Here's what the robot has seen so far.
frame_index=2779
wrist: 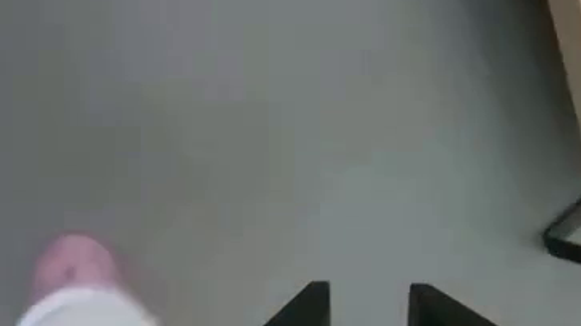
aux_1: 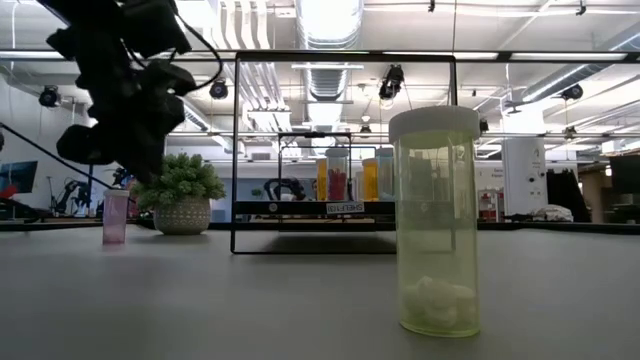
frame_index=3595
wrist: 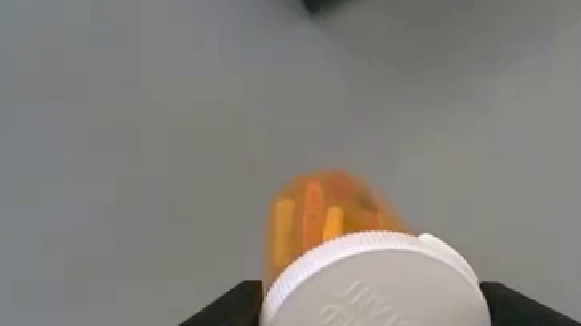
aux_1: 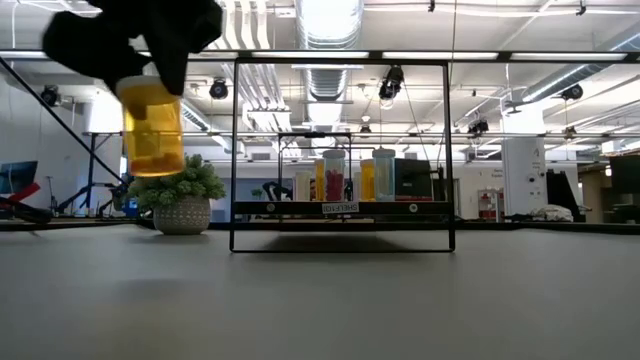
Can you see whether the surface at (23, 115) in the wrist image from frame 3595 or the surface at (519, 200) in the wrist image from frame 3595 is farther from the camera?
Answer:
The surface at (519, 200) in the wrist image from frame 3595
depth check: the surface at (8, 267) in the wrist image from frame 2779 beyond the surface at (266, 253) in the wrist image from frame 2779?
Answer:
Nope
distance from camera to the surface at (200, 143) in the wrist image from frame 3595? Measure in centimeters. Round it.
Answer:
19 centimetres
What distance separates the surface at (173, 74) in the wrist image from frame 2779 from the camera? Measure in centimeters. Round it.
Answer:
14 centimetres
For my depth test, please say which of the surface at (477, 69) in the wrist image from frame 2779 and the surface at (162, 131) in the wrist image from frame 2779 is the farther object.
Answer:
The surface at (477, 69) in the wrist image from frame 2779
